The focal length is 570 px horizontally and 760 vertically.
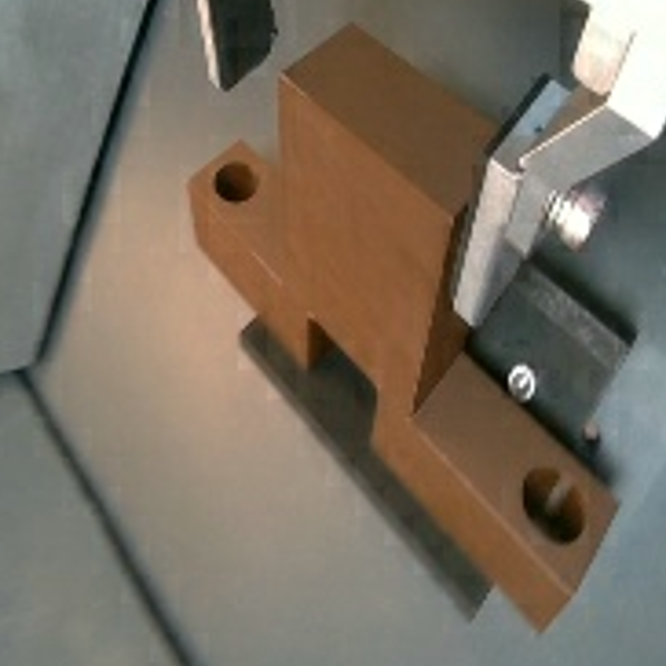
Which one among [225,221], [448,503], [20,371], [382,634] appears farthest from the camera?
[20,371]

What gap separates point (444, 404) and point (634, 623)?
0.089m

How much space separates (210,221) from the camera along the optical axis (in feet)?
0.769

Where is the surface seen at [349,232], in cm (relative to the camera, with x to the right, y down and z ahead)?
(0.5, -2.2, 16.6)

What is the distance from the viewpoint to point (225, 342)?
0.292 metres

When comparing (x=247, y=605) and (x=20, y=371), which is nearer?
(x=247, y=605)

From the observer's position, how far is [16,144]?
1.036 feet

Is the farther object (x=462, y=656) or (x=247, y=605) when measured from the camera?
(x=247, y=605)

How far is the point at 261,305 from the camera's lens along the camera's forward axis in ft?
0.769

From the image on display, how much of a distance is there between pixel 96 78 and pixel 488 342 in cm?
23.8

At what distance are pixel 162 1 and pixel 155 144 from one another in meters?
0.059

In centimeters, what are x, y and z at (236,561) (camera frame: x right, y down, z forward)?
(-4.9, 8.7, 29.4)

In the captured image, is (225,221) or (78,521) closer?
(225,221)

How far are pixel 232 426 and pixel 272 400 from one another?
0.028 meters

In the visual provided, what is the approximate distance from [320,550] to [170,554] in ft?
0.323

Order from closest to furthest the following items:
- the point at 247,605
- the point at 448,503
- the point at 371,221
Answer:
the point at 371,221
the point at 448,503
the point at 247,605

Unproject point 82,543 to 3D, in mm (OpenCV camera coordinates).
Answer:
(-146, 92, 332)

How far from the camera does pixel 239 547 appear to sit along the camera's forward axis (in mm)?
293

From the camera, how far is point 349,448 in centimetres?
21.8

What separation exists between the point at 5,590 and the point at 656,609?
0.319 metres

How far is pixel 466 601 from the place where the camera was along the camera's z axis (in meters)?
0.196

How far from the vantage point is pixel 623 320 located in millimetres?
201

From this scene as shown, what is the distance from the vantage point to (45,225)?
1.095ft
